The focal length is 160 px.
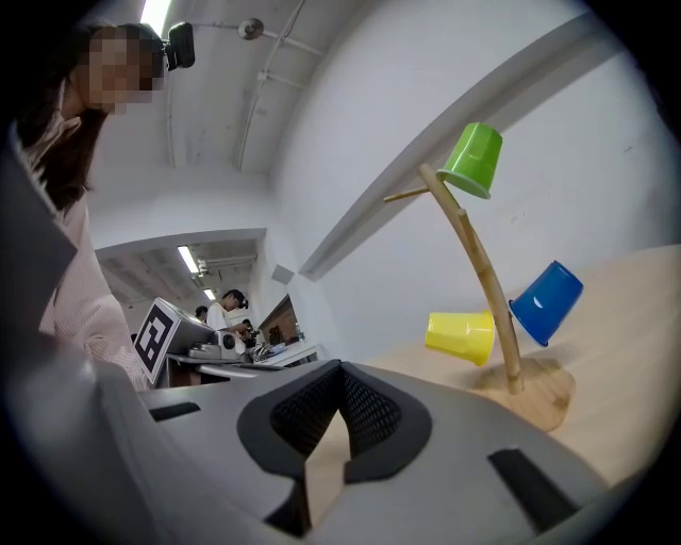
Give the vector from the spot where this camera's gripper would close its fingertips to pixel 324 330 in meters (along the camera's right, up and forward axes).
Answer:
(-0.157, -0.511, 1.410)

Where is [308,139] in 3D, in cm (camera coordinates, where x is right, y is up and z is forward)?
(-29.0, 117.8, 116.9)

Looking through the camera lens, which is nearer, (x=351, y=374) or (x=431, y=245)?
(x=351, y=374)

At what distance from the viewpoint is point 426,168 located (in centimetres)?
17.8

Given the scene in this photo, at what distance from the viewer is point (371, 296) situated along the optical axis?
1.116 meters

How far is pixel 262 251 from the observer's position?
3.076m

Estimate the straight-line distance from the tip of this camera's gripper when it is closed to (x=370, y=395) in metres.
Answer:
0.043

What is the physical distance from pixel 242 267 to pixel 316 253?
12.711 ft

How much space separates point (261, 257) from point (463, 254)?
3.444 m

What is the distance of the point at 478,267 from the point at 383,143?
2.697 ft

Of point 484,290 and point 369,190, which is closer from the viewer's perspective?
point 484,290

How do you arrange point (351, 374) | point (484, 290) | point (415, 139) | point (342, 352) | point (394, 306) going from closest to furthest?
point (351, 374)
point (484, 290)
point (415, 139)
point (394, 306)
point (342, 352)

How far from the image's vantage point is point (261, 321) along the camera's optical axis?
167.54 inches

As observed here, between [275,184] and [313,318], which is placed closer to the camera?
[313,318]

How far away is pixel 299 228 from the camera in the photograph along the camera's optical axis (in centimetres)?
148.0

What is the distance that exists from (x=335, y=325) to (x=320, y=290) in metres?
0.385

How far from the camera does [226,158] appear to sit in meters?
1.709

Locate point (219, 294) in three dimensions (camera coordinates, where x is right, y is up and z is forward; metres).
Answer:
(-3.952, -0.698, 4.505)

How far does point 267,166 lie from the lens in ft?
6.444

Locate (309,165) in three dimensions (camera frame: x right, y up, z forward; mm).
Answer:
(-270, 916, 1207)

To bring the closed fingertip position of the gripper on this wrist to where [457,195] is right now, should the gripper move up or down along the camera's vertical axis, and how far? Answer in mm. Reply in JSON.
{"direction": "up", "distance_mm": 407}

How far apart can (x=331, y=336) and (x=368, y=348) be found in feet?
1.436

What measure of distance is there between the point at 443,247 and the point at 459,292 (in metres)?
0.229

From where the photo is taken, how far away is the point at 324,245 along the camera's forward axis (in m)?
1.290

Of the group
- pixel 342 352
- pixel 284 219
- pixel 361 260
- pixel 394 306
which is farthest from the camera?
pixel 284 219

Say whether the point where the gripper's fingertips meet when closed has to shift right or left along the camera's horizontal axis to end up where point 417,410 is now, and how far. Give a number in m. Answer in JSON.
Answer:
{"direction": "right", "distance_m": 0.039}

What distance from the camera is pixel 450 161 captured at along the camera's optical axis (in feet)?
0.476
